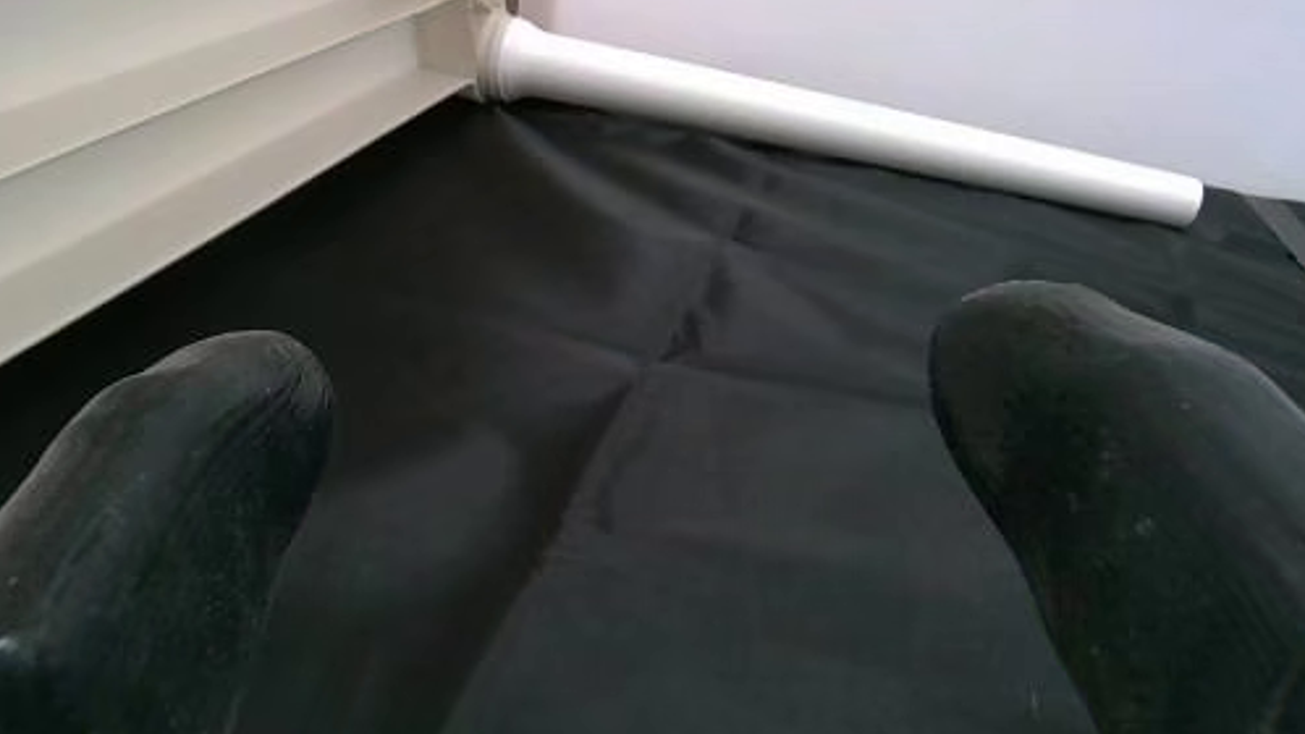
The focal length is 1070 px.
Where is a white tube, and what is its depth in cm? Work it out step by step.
Pixel: (528, 61)
Opposite edges: (486, 55), (1202, 188)
Span in the image = √((1202 - 486)² + (188 - 55)²) = 728 px
Physical span ≈ 39.1 cm
Distance = focal length × physical span / span in the image = 1070 × 39.1 / 728 = 57.5 cm
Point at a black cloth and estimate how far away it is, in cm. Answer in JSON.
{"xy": [656, 617], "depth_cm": 27.0}
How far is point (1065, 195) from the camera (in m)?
0.57
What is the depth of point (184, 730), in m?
0.07
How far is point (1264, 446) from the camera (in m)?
0.07
